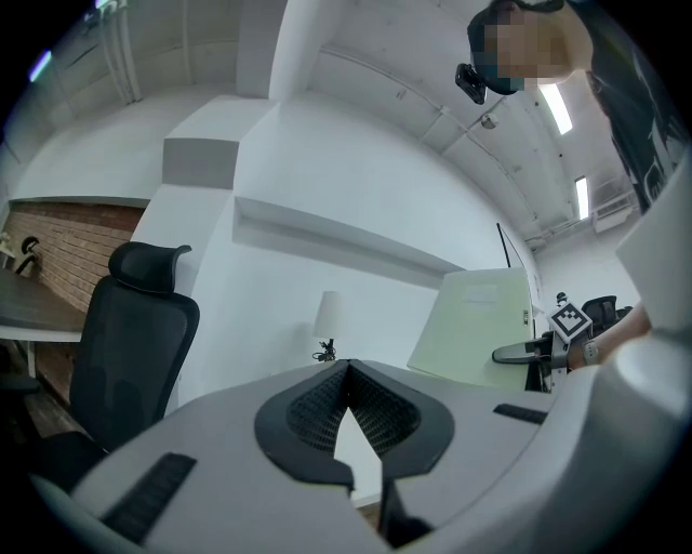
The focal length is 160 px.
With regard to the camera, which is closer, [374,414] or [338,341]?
[374,414]

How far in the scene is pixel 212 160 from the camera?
0.48 metres

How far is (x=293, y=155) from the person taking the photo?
78.6cm

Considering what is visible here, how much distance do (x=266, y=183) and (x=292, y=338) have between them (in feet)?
2.44

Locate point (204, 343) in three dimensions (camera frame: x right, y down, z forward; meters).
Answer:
(-0.585, 0.273, 0.517)

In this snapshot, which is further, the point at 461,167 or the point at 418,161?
the point at 461,167

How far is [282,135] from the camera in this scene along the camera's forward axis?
0.80 metres

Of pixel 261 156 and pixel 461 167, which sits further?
pixel 461 167

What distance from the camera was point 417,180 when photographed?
1225 mm

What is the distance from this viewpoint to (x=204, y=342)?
1.692 feet

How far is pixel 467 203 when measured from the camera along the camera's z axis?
62.00 inches

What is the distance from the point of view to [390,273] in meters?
1.01

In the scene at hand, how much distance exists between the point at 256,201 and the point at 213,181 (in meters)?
0.22

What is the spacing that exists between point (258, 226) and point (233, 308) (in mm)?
429

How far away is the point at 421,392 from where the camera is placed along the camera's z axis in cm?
6.5

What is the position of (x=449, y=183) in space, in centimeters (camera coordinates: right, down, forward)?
(115.2, -106.3, 151.6)

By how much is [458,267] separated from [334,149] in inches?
48.94
